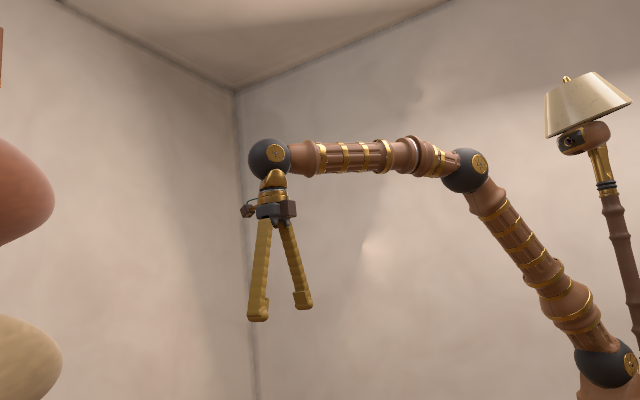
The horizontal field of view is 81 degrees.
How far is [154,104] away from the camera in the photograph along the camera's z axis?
2.14m

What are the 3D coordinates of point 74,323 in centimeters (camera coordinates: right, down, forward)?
(-102.4, 51.5, 157.1)

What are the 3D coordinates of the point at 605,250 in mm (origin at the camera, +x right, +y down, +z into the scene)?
(1217, 215, 1606)

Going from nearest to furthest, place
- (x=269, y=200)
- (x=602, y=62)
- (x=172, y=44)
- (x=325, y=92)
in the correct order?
(x=269, y=200), (x=602, y=62), (x=172, y=44), (x=325, y=92)

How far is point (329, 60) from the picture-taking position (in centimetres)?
241.1

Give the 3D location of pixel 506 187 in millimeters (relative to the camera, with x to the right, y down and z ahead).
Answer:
(902, -60, 1822)

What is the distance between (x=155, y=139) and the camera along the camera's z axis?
2102mm

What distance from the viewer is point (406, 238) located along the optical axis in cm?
203.7

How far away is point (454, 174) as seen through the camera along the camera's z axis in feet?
3.28

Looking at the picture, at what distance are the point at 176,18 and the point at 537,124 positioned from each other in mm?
1882

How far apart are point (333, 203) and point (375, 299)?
0.61 m

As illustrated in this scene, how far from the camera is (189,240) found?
217.6 cm

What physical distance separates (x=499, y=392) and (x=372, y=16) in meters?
2.03

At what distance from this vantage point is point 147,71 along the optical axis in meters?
2.14

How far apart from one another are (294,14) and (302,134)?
71.2 cm

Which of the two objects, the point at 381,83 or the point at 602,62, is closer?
the point at 602,62

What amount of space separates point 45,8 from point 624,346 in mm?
2547

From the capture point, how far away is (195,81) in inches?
97.02

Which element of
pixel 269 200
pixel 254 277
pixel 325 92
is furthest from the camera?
pixel 325 92

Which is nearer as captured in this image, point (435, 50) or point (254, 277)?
point (254, 277)

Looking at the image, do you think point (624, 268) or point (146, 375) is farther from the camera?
point (146, 375)

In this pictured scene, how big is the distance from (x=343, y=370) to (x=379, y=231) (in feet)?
2.67

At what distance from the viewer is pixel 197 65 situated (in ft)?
7.88
